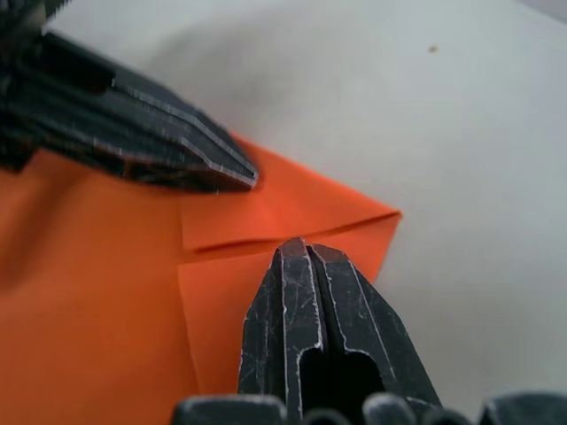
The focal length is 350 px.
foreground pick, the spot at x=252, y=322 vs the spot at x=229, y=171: the spot at x=252, y=322
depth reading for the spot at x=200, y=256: 4.4 in
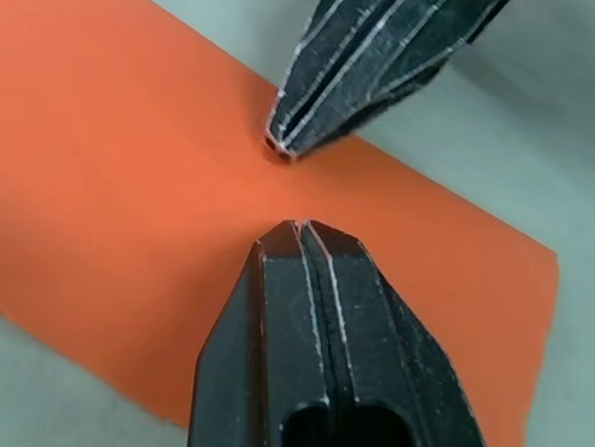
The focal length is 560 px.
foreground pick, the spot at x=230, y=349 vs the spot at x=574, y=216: the spot at x=230, y=349
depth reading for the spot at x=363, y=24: 4.1 in
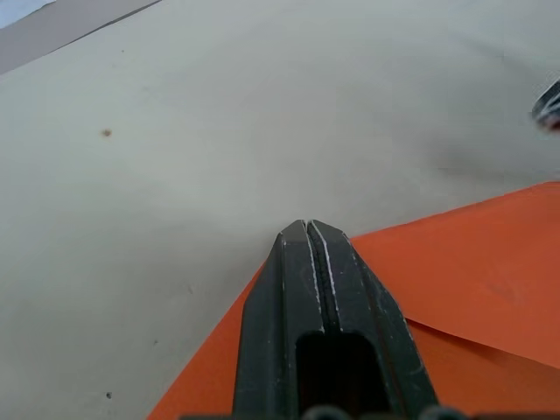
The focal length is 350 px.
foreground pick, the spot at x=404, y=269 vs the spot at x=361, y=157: the spot at x=404, y=269
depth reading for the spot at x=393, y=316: 2.4 in
